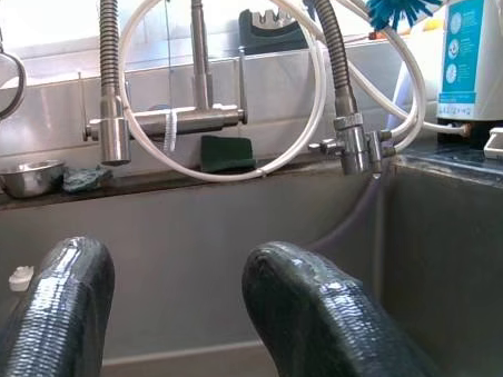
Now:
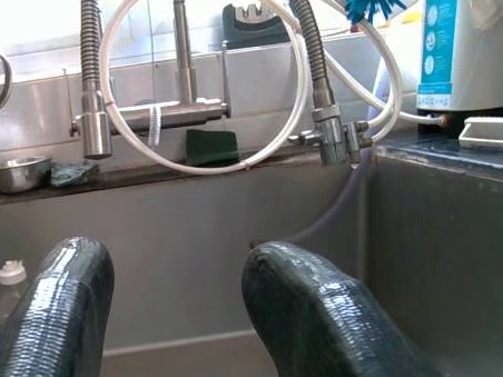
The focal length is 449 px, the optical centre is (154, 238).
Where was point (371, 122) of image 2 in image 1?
[393, 131]
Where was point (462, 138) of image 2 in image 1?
[487, 149]
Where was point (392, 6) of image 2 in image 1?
[417, 12]
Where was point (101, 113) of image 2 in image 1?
[120, 119]
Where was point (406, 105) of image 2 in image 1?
[428, 114]
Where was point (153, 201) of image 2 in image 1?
[166, 208]
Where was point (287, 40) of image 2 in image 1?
[305, 47]
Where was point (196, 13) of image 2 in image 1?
[212, 18]
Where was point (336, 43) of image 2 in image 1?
[355, 50]
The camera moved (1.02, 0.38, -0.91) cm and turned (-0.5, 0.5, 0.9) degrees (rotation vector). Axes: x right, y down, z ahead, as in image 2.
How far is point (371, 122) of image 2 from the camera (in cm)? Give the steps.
In image 1: (393, 131)
Lens distortion: small
Corrected for the turn = (393, 131) rotated by (0.5, -0.5, -0.9) degrees = (387, 124)
Parallax in x = 387 − 371 = 16 px
Pixels from centre = 387 − 154 = 233 px
Depth = (focal length × move right − pixels from centre × move ahead) ÷ parallax = (449 × 1.02 − 233 × (-0.91)) ÷ 16 = (457.98 − (-212.03)) ÷ 16 = 670.01 ÷ 16 = 41.9 cm
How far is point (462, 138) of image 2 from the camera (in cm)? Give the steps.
In image 1: (487, 149)
Lens distortion: small
Corrected for the turn = (487, 149) rotated by (0.5, -0.5, -0.9) degrees = (480, 140)
Parallax in x = 480 − 462 = 18 px
Pixels from centre = 480 − 154 = 326 px
Depth = (focal length × move right − pixels from centre × move ahead) ÷ parallax = (449 × 1.02 − 326 × (-0.91)) ÷ 18 = (457.98 − (-296.66)) ÷ 18 = 754.64 ÷ 18 = 41.9 cm
